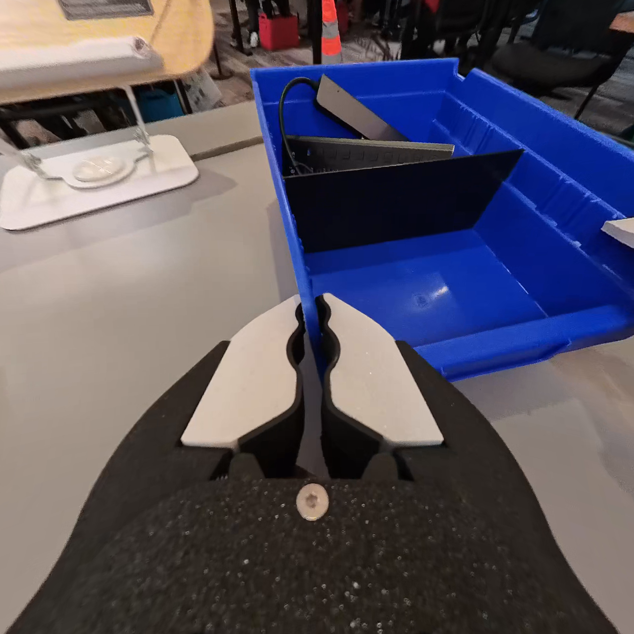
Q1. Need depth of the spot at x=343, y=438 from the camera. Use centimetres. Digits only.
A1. 7.1

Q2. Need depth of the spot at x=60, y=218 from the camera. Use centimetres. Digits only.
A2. 30.3

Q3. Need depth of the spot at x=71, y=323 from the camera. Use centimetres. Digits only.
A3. 22.5

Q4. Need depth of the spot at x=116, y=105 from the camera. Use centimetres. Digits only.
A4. 126.9

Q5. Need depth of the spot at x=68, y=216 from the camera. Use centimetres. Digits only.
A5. 30.5

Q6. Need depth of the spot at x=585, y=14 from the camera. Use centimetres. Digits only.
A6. 139.6

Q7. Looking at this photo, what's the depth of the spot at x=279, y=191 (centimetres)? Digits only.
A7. 14.8

